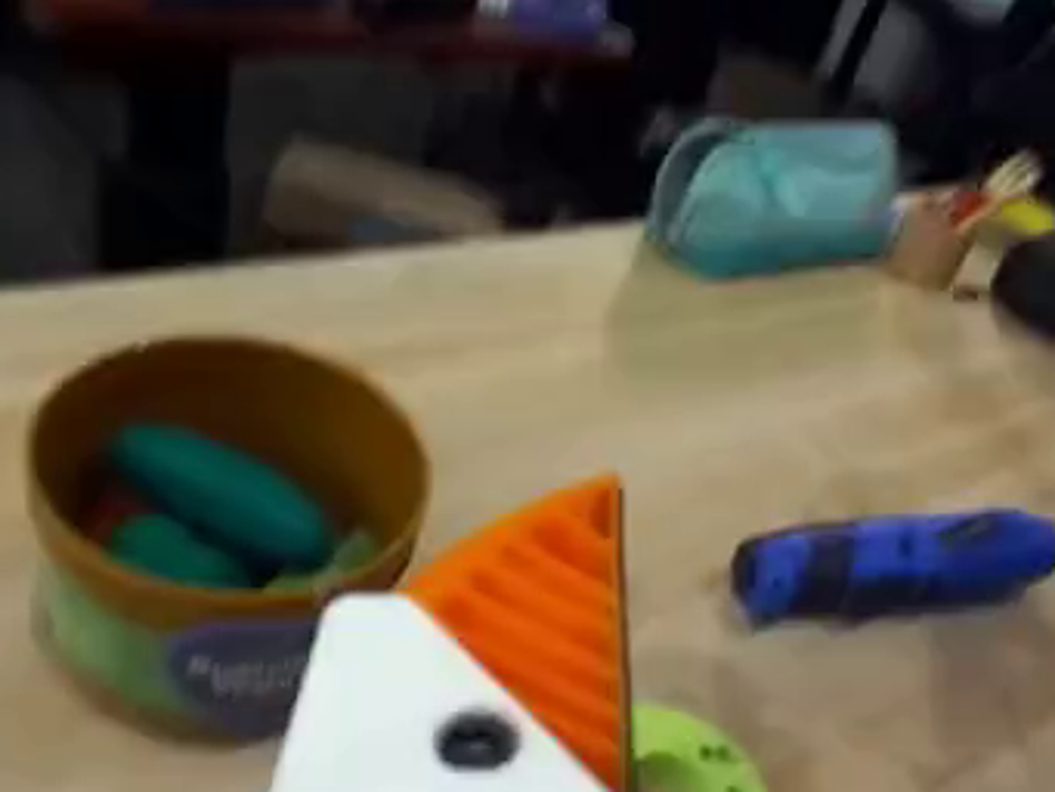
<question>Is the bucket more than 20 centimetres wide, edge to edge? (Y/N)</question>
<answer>N</answer>
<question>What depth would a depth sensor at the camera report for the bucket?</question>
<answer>41.4 centimetres</answer>
